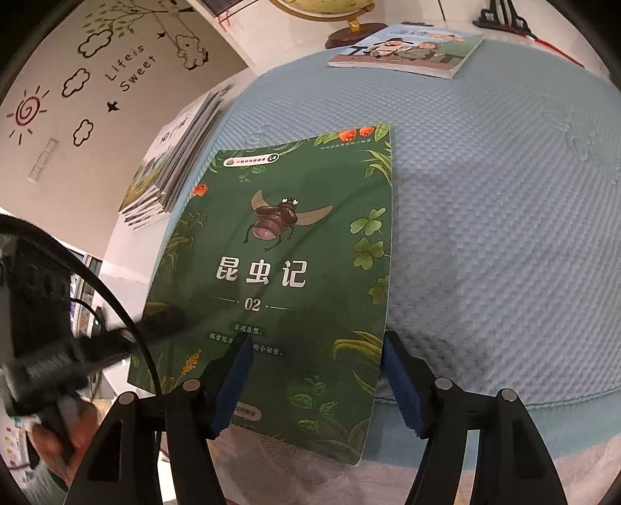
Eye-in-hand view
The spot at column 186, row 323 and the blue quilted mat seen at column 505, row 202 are 21.5 cm apart.
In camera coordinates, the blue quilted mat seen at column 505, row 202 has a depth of 9.6 cm.
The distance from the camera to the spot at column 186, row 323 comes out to 14.9 cm.
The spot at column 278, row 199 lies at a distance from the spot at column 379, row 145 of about 8.2 cm.
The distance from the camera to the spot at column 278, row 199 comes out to 16.3 cm.
